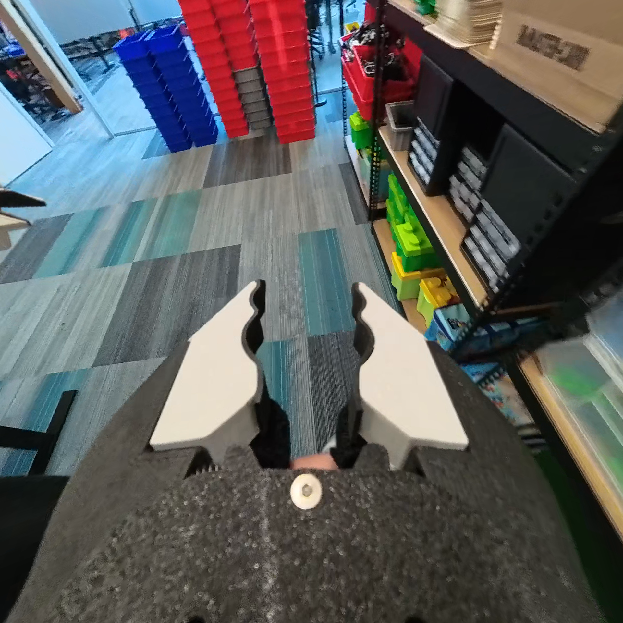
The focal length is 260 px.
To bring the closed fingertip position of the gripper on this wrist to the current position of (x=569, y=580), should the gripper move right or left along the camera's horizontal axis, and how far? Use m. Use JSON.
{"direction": "right", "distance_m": 0.043}

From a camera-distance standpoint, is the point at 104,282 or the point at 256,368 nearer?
the point at 256,368

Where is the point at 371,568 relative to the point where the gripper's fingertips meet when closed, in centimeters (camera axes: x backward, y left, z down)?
(11.2, -1.0, 5.5)

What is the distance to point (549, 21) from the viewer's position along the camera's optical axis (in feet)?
1.375

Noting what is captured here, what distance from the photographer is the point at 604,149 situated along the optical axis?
0.380 m

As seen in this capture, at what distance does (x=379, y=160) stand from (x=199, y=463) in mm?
1834

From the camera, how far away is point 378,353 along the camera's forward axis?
0.087 metres

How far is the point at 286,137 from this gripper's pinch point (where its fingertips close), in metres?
3.348

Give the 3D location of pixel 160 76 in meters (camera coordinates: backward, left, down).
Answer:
(-2.673, 1.541, -2.401)

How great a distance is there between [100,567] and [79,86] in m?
5.091

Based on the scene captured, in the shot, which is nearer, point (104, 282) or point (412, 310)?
point (412, 310)

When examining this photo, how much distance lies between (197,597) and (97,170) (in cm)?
450.3

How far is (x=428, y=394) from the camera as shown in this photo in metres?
0.073

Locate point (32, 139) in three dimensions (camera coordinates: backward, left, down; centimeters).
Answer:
(-353.5, 377.6, -232.4)

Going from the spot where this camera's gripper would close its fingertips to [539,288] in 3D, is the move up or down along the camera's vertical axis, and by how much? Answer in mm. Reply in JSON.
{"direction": "up", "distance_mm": 43}

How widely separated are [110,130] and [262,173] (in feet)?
9.043

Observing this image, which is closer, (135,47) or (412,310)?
(412,310)

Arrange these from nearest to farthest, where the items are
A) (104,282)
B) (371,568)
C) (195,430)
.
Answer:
(371,568)
(195,430)
(104,282)

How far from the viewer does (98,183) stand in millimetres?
3033

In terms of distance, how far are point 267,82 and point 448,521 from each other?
331.6 cm

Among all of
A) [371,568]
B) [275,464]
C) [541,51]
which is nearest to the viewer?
[371,568]

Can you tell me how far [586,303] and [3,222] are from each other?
2.575 feet

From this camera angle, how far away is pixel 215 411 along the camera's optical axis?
0.068m

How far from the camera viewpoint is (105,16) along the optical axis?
2.817m

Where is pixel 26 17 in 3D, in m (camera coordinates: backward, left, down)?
(-2.739, 2.984, -3.083)

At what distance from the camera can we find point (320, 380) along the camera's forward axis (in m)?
1.414

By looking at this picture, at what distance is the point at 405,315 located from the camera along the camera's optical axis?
1524 mm
